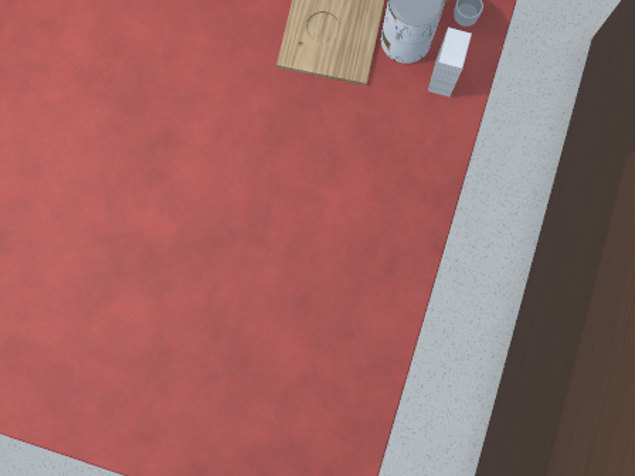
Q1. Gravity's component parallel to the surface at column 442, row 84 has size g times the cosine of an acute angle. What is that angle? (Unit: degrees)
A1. 0

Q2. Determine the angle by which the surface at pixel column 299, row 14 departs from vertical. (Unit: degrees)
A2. 89

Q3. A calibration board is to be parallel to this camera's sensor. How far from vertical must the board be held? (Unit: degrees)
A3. 79

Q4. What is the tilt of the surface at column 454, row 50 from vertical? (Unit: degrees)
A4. 90

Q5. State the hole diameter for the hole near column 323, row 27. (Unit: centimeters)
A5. 4

